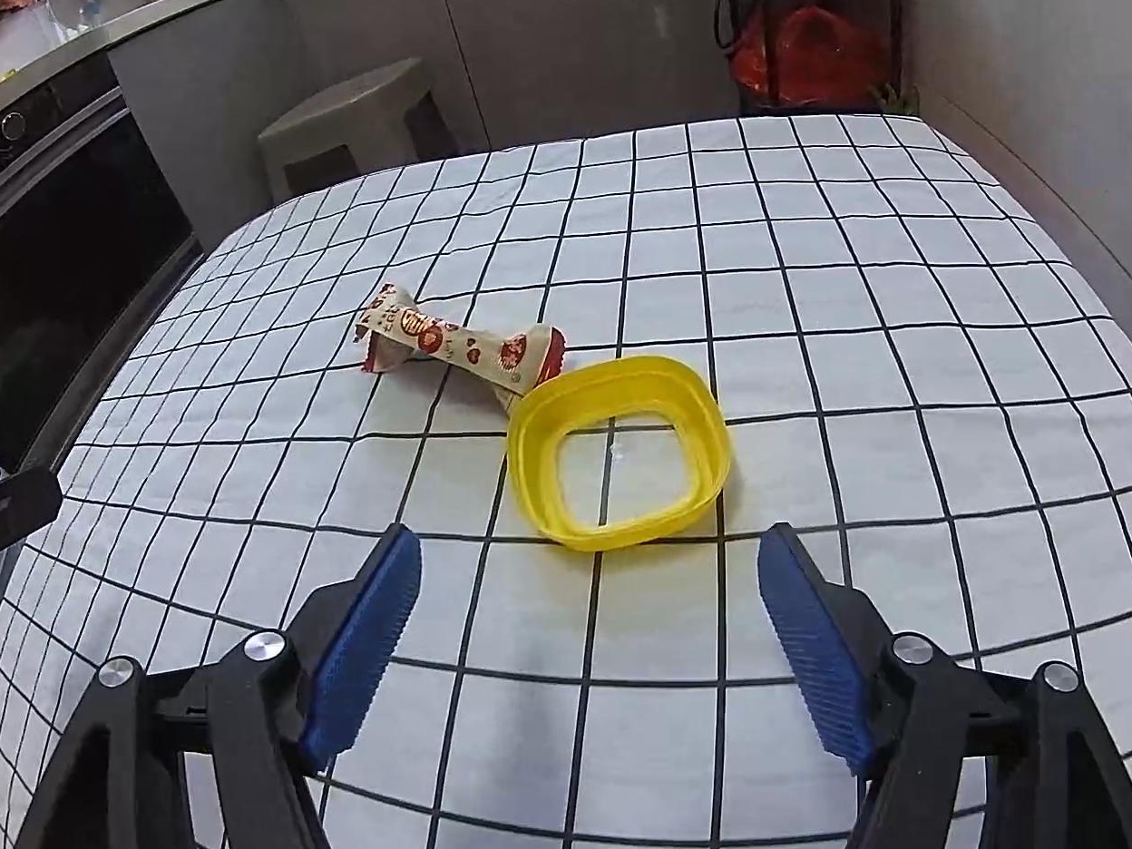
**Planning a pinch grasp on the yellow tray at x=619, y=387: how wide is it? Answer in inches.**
3 inches

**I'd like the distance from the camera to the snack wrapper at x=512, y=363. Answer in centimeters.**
20 centimeters

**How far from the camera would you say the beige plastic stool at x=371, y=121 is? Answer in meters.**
0.74 meters

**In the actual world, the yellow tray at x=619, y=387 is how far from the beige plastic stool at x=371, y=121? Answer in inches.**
30 inches

